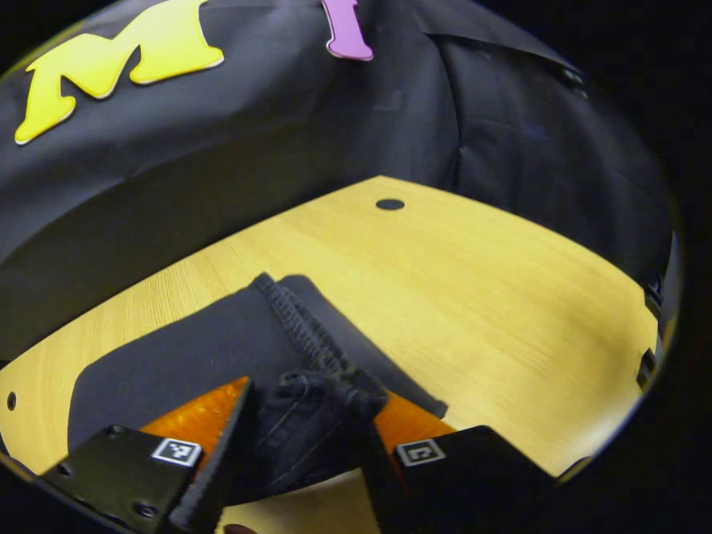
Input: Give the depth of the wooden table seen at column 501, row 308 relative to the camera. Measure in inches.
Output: Somewhere near 8.7 inches.
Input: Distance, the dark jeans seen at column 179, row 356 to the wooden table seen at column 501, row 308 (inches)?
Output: About 12.0 inches.
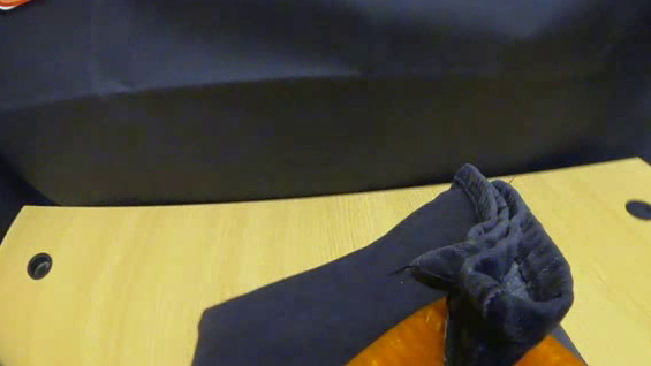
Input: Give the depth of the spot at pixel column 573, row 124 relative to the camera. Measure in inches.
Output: Somewhere near 15.8 inches.
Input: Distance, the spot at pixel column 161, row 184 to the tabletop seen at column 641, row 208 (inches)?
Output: About 23.9 inches.
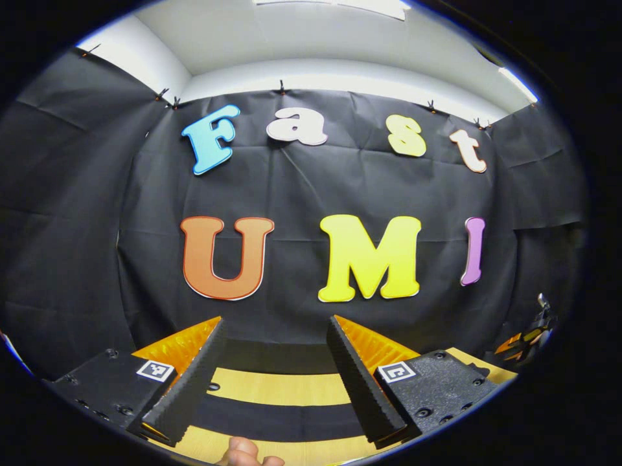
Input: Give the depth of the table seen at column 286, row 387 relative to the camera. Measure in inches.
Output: Somewhere near 17.3 inches.
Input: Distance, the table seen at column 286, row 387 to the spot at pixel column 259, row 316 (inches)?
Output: About 10.8 inches.
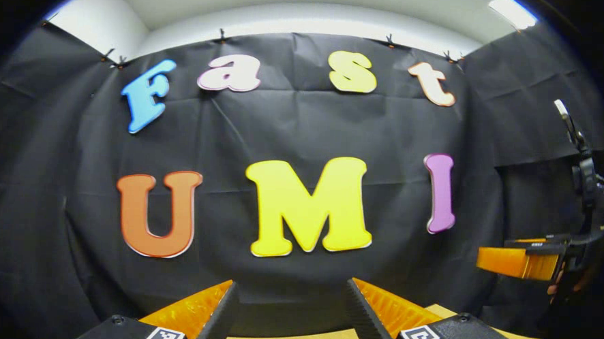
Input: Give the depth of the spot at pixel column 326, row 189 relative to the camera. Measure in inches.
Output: Somewhere near 23.0 inches.
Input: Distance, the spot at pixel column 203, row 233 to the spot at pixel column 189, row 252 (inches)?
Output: About 3.1 inches.
